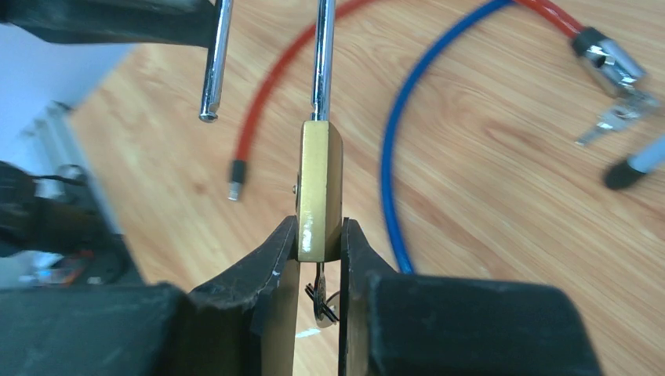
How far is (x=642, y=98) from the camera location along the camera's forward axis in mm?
255

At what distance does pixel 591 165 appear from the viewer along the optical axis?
259mm

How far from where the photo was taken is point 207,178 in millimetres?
402

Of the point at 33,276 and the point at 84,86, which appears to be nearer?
the point at 33,276

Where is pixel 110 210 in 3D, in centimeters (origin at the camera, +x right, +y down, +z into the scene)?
(-29.4, 3.3, 44.8)

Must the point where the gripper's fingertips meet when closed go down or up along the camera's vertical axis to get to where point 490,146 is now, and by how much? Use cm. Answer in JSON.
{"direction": "up", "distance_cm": 5.2}

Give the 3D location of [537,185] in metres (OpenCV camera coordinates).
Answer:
(0.168, -0.001, 0.268)

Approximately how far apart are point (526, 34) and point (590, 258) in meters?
0.211

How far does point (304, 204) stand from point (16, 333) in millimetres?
79

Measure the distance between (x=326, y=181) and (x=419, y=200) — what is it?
210mm

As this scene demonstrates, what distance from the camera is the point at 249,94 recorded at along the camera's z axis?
42.6cm

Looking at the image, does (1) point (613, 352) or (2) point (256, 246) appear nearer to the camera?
(1) point (613, 352)

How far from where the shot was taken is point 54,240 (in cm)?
39.0

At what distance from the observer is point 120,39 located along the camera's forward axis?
0.454 ft

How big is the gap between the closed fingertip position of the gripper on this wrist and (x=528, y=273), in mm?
191

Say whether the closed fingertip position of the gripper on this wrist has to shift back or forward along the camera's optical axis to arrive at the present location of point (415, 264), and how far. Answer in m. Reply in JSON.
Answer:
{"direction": "forward", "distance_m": 0.133}

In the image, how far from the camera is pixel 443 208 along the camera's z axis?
290mm

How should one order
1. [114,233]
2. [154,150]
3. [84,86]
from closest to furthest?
[114,233] < [154,150] < [84,86]

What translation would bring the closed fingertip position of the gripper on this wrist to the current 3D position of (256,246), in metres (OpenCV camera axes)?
(-0.069, 0.044, 0.196)

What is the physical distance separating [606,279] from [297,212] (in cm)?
24.5

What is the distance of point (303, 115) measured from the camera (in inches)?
15.06

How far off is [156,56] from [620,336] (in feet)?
2.117

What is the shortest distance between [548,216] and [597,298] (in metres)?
0.063

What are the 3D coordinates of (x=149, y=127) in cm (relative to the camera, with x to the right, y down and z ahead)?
(-25.7, -8.4, 47.9)

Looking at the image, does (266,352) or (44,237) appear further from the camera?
(44,237)

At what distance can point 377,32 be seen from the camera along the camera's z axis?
0.385 metres

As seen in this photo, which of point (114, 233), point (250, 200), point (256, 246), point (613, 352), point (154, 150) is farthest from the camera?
point (154, 150)
